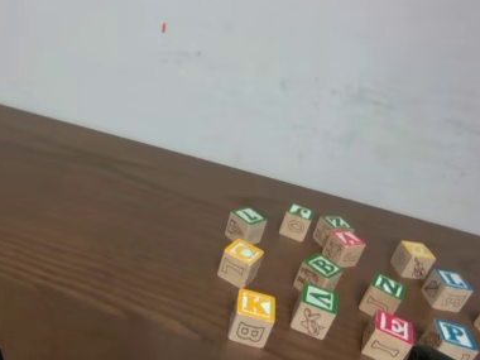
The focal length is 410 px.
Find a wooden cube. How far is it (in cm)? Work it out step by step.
Position in the image: (255, 307)
Endpoints: (246, 344), (259, 293)
Size in the image = √((259 − 246)² + (344 − 293)²) = 53 px
Physical size ≈ 4.2 cm
Distance = focal length × physical size / size in the image = 410 × 4.2 / 53 = 32.5 cm
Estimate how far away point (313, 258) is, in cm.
39.6
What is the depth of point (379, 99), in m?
0.540
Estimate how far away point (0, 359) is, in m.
0.095
